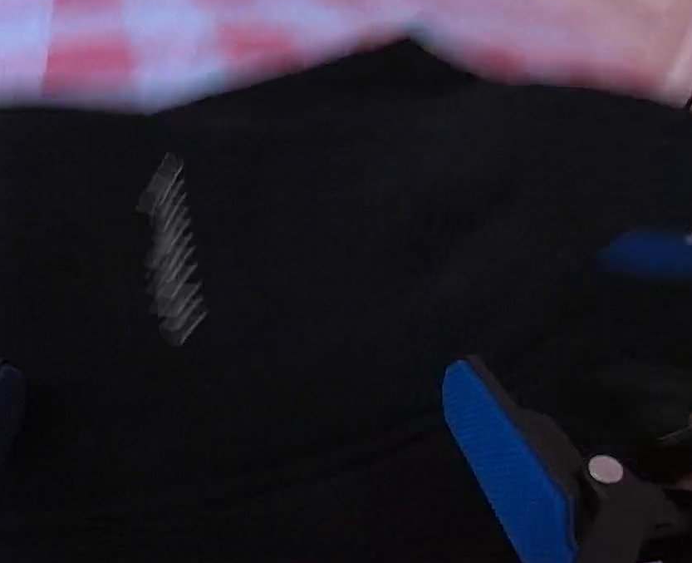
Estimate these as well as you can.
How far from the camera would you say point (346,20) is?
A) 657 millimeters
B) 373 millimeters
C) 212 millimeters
B) 373 millimeters
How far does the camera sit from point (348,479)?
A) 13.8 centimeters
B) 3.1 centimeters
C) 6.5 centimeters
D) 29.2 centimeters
A) 13.8 centimeters
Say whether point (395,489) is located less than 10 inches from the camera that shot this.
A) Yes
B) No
A) Yes
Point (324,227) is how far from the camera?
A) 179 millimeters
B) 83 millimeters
A) 179 millimeters
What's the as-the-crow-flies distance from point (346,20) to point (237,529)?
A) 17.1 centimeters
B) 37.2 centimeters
B) 37.2 centimeters
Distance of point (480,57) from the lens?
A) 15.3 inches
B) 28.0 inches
A) 15.3 inches
